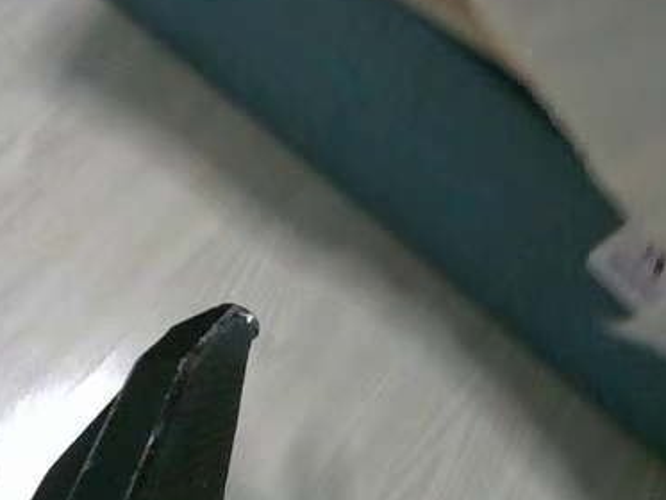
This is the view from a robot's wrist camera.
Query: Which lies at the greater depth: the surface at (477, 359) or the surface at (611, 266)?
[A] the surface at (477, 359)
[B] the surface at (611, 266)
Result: [A]
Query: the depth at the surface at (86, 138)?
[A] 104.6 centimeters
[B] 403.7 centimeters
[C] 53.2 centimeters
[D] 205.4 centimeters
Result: [C]
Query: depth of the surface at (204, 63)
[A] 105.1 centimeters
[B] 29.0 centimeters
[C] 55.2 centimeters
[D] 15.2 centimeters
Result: [C]
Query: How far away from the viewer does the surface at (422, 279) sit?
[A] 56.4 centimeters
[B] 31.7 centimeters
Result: [A]
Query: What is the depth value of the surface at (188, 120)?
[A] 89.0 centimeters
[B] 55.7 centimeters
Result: [B]
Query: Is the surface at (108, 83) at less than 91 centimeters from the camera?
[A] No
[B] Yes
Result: [B]
